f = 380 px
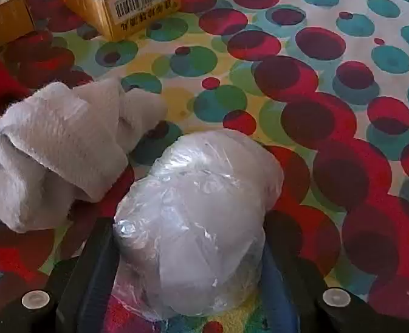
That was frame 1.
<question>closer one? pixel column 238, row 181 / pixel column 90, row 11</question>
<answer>Pixel column 238, row 181</answer>
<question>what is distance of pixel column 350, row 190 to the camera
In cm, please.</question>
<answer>13.8 centimeters</answer>
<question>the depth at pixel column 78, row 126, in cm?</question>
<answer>11.3 centimeters</answer>
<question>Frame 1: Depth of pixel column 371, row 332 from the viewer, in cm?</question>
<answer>6.7 centimeters</answer>
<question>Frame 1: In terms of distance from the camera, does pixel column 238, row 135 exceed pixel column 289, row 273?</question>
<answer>Yep</answer>
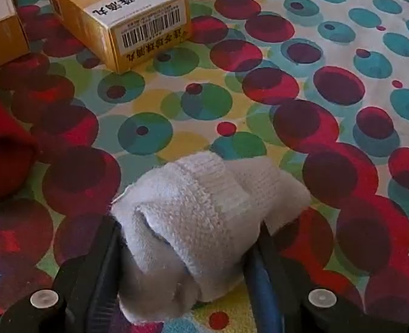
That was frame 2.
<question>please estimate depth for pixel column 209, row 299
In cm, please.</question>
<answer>10.3 centimeters</answer>
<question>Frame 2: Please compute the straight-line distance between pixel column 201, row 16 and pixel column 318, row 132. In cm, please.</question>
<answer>10.9 centimeters</answer>
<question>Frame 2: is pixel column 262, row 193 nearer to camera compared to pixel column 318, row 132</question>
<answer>Yep</answer>
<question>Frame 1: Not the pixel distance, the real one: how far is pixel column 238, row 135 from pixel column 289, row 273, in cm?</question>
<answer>4.8 centimeters</answer>
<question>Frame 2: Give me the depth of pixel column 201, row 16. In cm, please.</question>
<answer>21.8 centimeters</answer>
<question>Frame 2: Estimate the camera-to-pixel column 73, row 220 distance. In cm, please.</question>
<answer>13.9 centimeters</answer>
